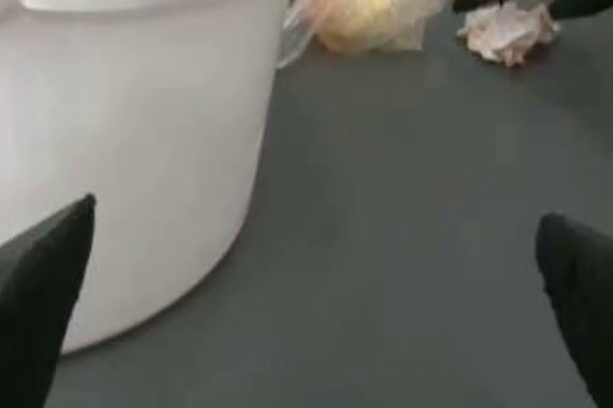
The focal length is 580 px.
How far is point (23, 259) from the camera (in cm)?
10.0
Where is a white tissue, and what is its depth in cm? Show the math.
Location: (501, 32)
Edges: (467, 45), (554, 23)
Apparent size = √((554 - 467)² + (45 - 23)²) = 90 px
Actual size ≈ 6.5 cm
Distance = focal length · actual size / apparent size = 580 · 6.5 / 90 = 41.9 cm
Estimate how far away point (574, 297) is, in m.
0.116
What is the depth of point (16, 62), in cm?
13.0
